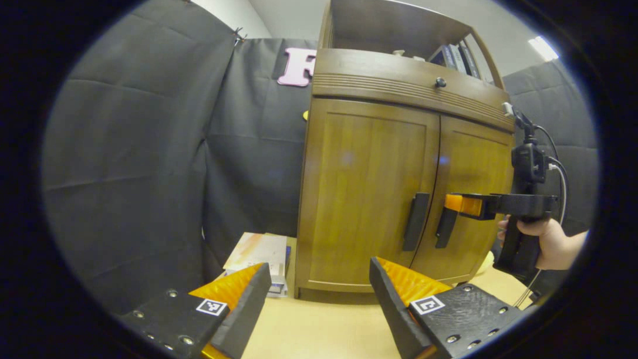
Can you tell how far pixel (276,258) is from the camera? 556 millimeters
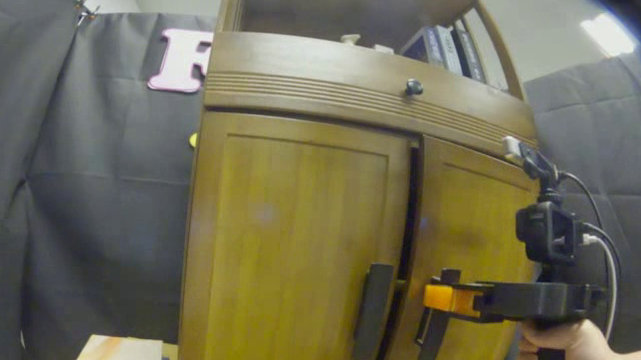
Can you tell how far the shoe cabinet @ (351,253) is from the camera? 442 millimeters
